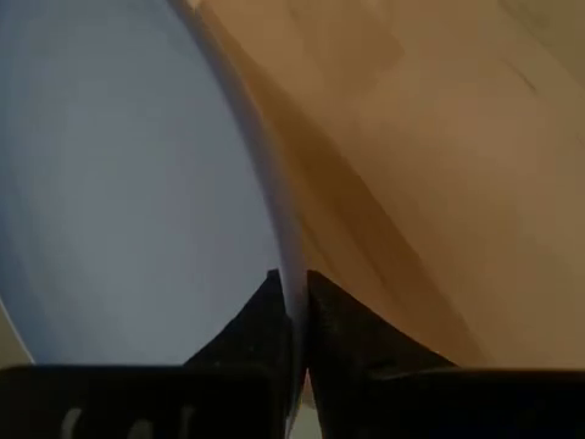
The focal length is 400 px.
est. distance the surface at (x=490, y=50) to the surface at (x=65, y=165)	21.1 centimeters
the surface at (x=490, y=50) vs the surface at (x=50, y=22) farther	The surface at (x=490, y=50)
the surface at (x=581, y=143) compared to the surface at (x=65, y=165), nearer	The surface at (x=65, y=165)
the surface at (x=561, y=320) depth from viewpoint	20.3 centimeters
estimated depth of the surface at (x=411, y=279)	23.3 centimeters
